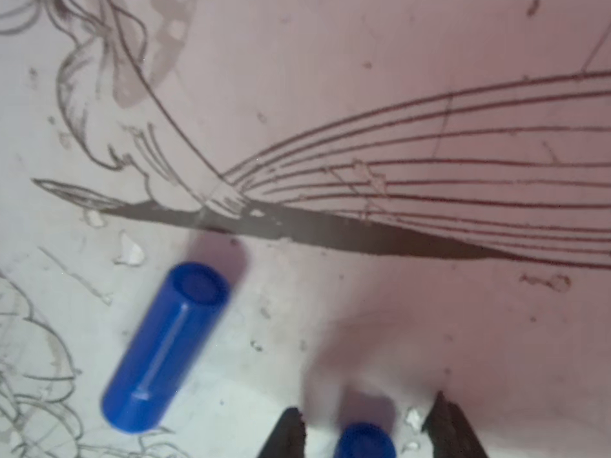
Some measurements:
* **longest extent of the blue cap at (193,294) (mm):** 38
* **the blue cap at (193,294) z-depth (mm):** 87
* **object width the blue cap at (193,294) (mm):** 13
